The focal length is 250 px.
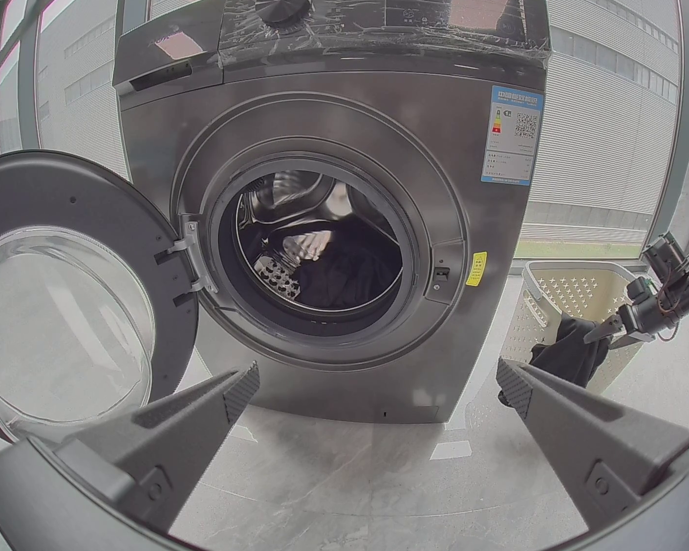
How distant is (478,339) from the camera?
391 millimetres

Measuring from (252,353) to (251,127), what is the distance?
413mm

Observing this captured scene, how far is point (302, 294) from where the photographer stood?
21.57 inches

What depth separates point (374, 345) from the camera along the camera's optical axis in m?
0.439

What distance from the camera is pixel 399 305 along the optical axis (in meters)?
0.380

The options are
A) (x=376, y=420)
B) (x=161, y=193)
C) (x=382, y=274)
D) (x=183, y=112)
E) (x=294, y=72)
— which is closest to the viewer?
(x=294, y=72)

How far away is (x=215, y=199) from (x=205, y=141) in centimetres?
8.1

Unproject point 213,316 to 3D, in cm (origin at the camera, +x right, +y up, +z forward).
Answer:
(-25.0, -8.2, 46.3)

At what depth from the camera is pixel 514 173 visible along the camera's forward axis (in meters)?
0.241

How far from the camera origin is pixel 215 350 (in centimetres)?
52.3

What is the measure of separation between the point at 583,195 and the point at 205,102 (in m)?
1.517

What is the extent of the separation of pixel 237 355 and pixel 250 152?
0.410 m

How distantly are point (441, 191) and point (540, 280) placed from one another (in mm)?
540

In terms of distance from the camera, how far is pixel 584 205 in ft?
3.015

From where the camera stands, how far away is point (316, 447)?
567 millimetres

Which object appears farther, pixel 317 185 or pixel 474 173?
pixel 317 185

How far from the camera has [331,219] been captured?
0.590 metres

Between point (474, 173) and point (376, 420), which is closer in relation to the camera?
point (474, 173)

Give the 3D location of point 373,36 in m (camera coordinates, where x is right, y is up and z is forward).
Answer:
(0.022, 0.232, 0.181)

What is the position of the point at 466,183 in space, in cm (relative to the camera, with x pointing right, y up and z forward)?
(14.1, 10.4, 25.8)

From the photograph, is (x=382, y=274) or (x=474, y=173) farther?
(x=382, y=274)

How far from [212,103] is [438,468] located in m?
0.793

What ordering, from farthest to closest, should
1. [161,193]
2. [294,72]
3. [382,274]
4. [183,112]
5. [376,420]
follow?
[376,420]
[382,274]
[161,193]
[183,112]
[294,72]
